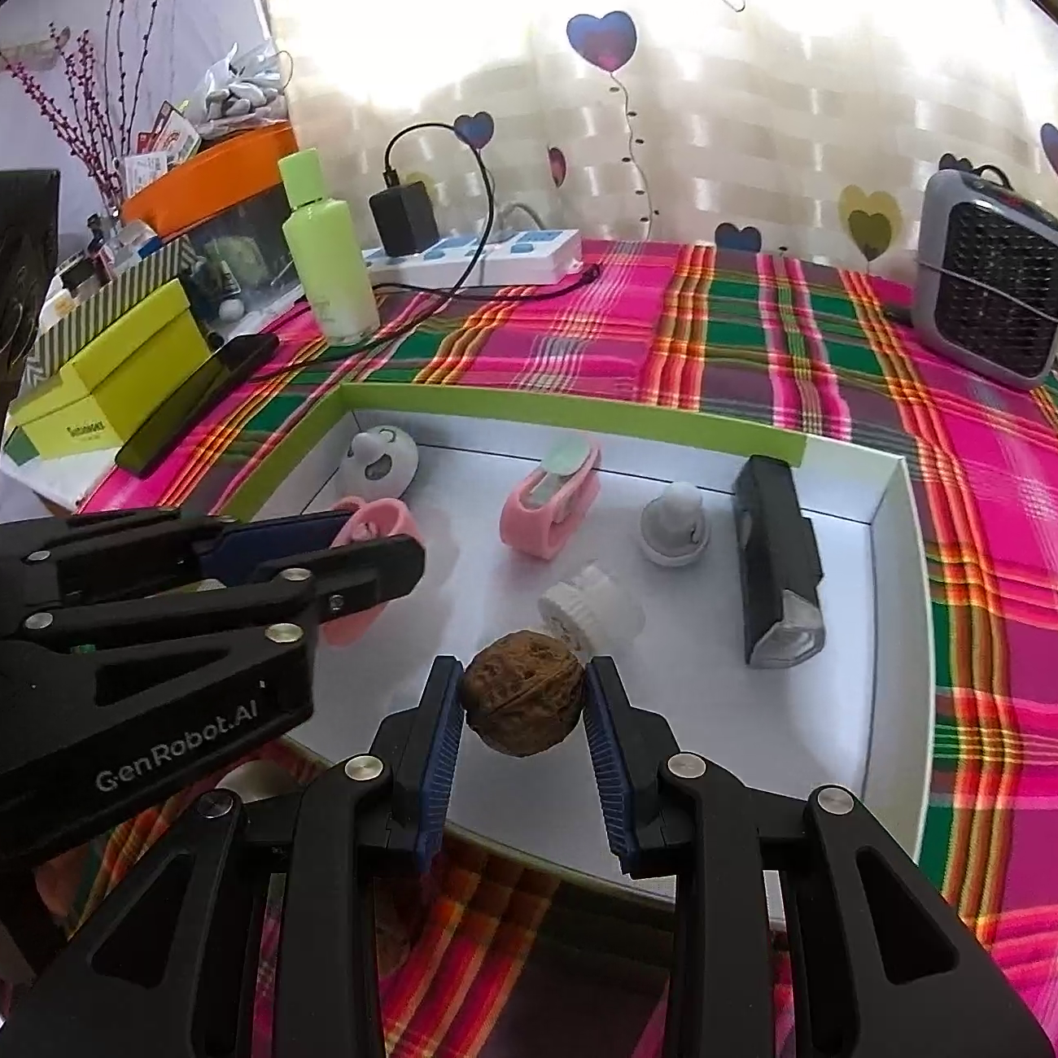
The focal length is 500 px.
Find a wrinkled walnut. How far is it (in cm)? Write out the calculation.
Pixel: (523, 692)
Opposite edges: (480, 736), (568, 649)
Span in pixels = √((568 − 480)² + (736 − 649)²) = 124 px
Actual span ≈ 2.8 cm
Depth = focal length × actual span / span in pixels = 500 × 2.8 / 124 = 11.3 cm
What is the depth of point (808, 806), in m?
0.062
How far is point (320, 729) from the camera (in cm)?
14.6
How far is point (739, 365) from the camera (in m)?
0.235
